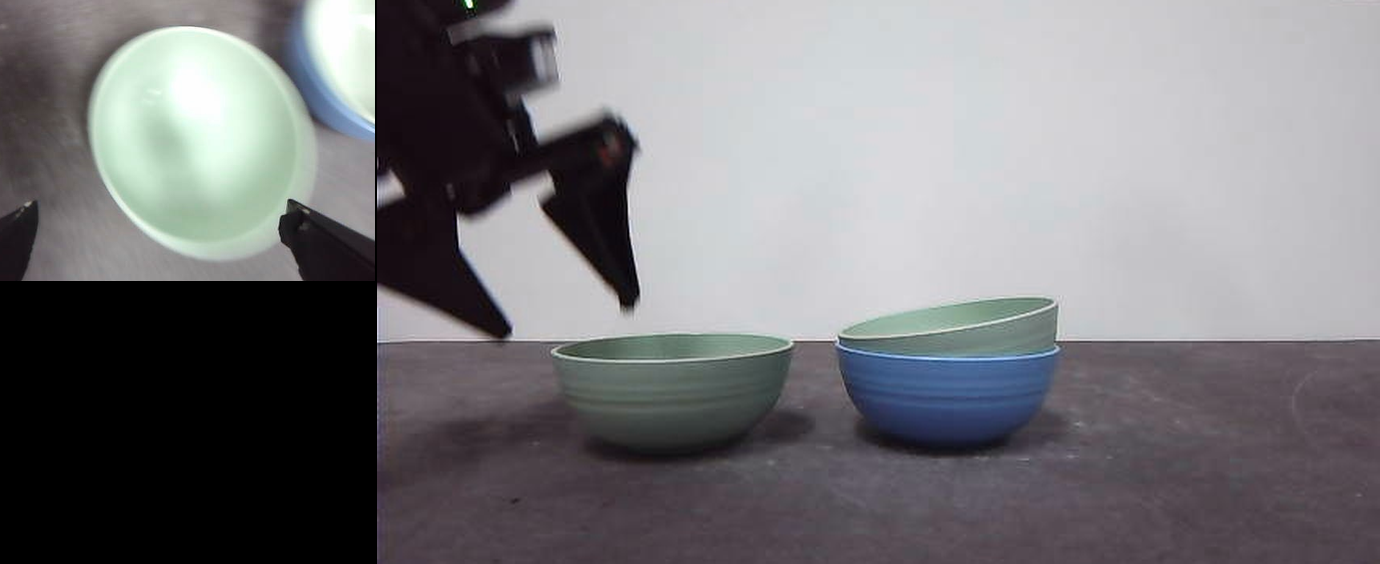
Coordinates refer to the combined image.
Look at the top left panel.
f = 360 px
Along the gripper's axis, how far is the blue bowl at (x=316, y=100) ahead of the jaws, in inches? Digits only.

5.9

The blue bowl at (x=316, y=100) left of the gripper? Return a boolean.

False

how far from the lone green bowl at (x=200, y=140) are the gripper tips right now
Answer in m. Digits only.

0.139

